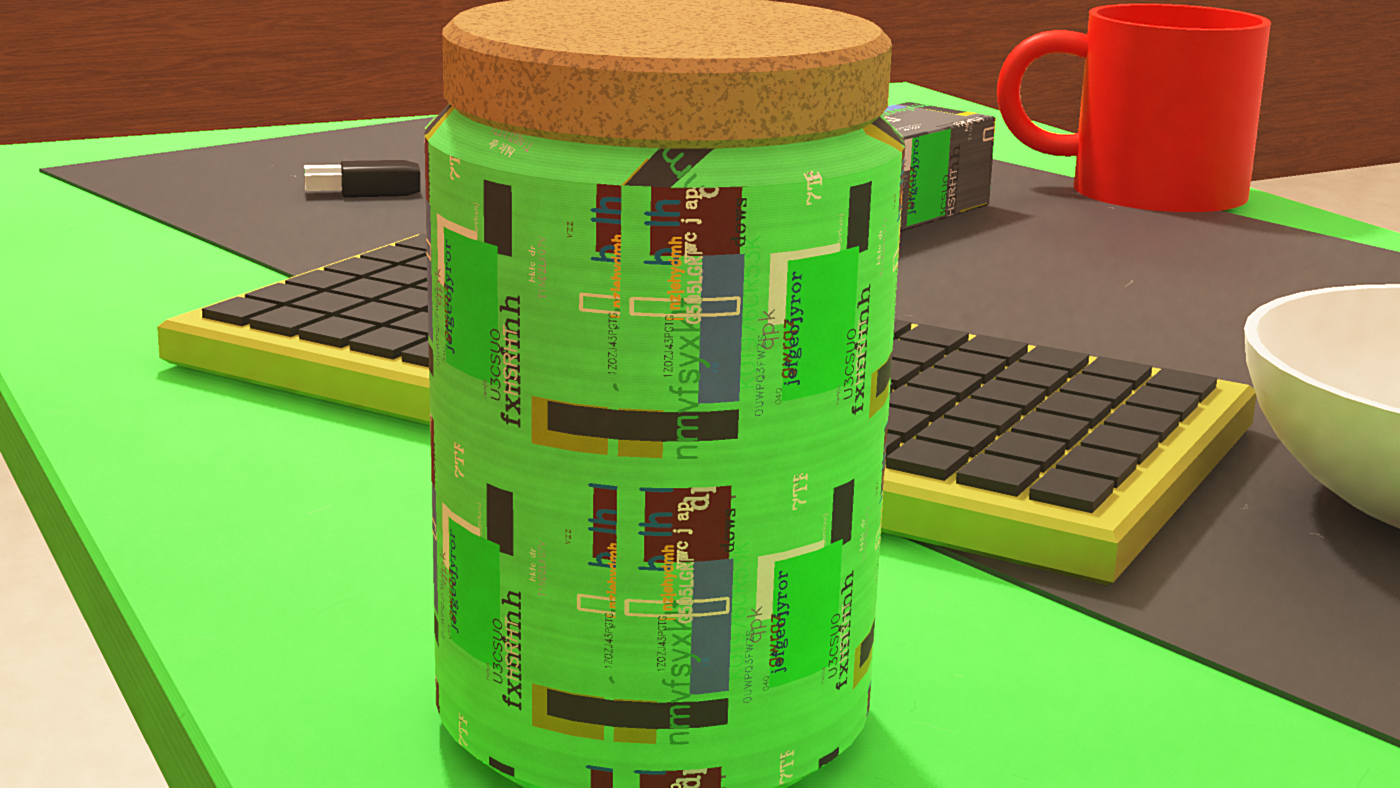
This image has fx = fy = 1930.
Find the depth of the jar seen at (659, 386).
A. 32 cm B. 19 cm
A. 32 cm
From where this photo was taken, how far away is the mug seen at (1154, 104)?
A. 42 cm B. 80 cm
B. 80 cm
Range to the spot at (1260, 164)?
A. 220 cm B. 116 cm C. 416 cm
C. 416 cm
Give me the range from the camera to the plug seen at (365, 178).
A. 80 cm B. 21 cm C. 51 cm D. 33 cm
A. 80 cm
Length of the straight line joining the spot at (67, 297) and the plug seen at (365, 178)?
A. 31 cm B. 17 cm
B. 17 cm
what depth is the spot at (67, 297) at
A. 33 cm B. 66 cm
B. 66 cm
